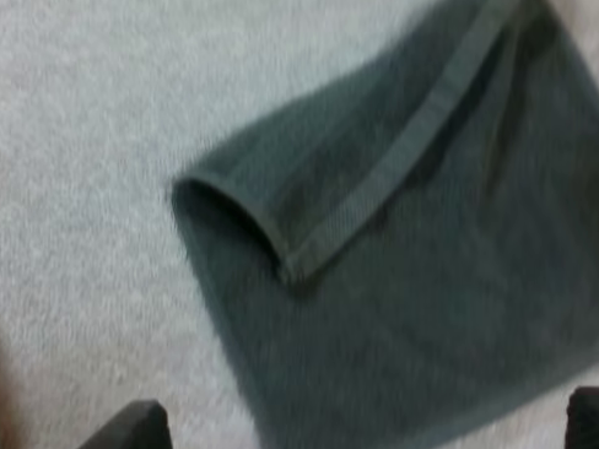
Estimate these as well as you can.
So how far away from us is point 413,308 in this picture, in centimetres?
40.5
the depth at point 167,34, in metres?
0.418
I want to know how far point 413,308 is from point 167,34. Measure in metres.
0.200
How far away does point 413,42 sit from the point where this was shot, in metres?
0.447
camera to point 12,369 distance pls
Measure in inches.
13.9
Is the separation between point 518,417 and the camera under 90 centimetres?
Yes.
